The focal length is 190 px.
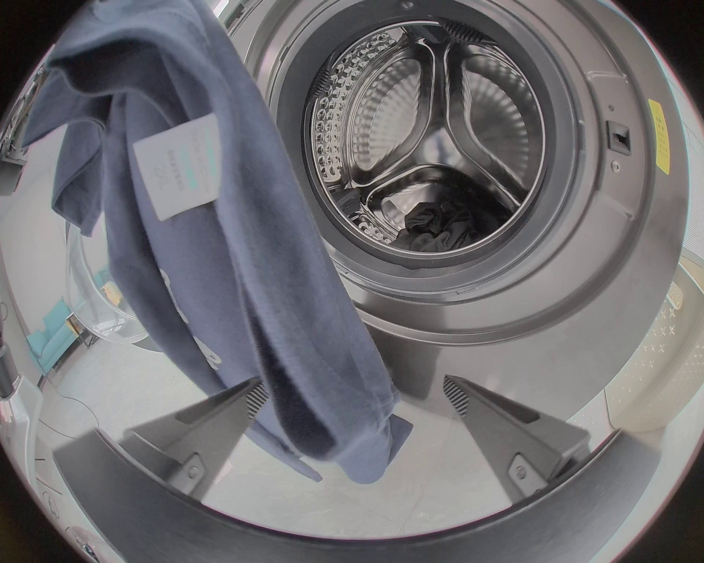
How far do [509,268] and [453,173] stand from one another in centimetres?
30.3

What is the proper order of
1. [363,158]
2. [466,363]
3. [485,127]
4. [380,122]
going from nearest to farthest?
1. [466,363]
2. [485,127]
3. [380,122]
4. [363,158]

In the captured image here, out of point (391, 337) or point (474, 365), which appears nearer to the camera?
point (474, 365)

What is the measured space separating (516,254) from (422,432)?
0.372 m

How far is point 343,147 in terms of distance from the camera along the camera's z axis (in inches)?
17.43

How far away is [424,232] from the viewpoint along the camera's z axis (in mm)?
364

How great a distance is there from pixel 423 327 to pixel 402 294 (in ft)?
0.179

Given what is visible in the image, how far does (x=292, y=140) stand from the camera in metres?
0.219

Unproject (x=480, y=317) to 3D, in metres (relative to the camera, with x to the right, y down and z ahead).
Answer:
(0.132, 0.038, 0.173)

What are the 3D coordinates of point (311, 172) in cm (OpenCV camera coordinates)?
(-6.5, -16.9, 26.9)

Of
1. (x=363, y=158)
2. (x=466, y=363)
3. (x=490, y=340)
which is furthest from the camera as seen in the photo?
(x=363, y=158)

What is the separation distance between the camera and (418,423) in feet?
1.058

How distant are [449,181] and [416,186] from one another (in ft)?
0.257

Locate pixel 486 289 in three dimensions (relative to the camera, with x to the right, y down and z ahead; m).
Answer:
(0.123, 0.008, 0.154)

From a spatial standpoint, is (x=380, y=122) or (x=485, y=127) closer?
(x=485, y=127)

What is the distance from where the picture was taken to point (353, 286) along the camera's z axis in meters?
0.267

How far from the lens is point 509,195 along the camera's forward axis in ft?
0.989

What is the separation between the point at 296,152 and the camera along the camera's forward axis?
0.769 feet

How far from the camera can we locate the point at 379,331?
0.275m

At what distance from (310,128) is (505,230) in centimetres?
29.4

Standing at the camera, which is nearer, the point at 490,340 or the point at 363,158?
the point at 490,340

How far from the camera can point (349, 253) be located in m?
0.261

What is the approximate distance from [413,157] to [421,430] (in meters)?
0.572
